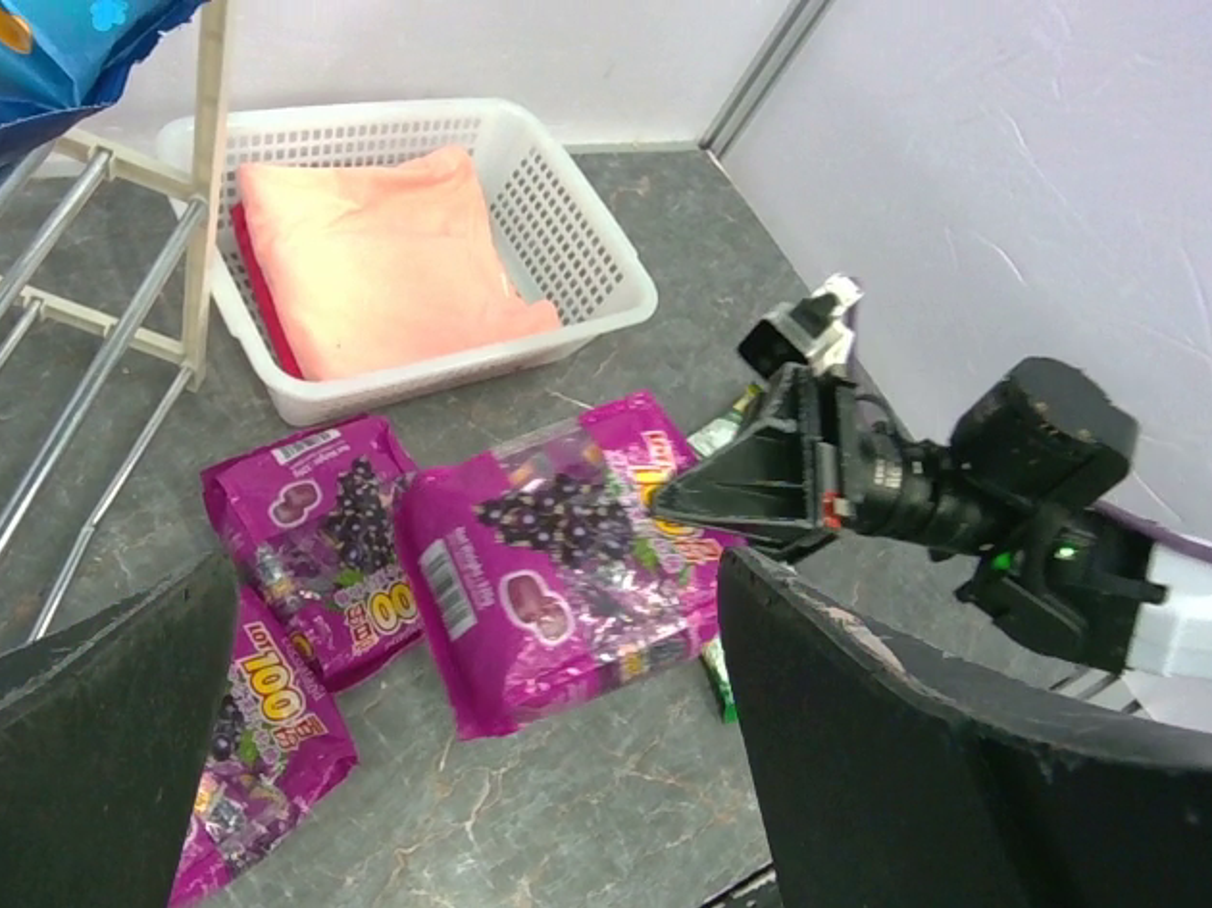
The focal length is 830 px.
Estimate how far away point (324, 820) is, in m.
0.507
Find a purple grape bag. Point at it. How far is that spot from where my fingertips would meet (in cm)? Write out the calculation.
Where the fingertips would meet: at (473, 569), depth ≈ 14.9 cm
Purple grape bag: at (570, 601), depth ≈ 39.5 cm
Ahead = object depth - fingertip depth = 39.5 - 14.9 = 24.6 cm
Right of the fingertips ≈ 4.3 cm
Down from the fingertips ≈ 4.6 cm
Straight-line distance = sqrt(ahead^2 + right^2 + down^2) = sqrt(24.6^2 + 4.3^2 + 4.6^2) = 25.4 cm
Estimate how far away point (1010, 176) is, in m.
0.781
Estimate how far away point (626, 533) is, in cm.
41.6
